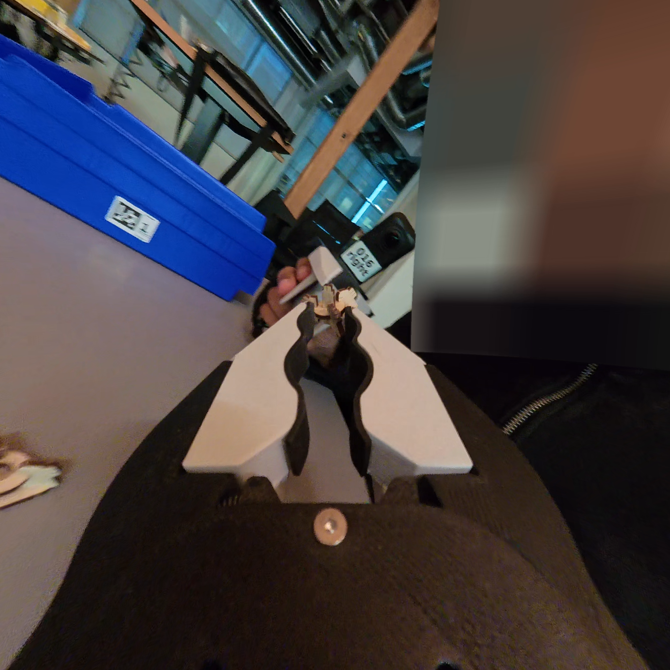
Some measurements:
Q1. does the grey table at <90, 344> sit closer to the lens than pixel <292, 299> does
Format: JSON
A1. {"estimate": true}

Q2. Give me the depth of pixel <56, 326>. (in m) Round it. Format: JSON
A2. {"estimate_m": 0.18}

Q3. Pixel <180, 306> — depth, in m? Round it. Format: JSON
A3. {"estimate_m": 0.29}

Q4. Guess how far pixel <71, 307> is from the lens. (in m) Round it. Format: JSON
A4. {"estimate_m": 0.20}

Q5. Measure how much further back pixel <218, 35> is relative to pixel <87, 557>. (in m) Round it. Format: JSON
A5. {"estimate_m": 4.64}

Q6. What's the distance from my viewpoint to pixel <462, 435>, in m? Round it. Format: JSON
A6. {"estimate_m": 0.07}

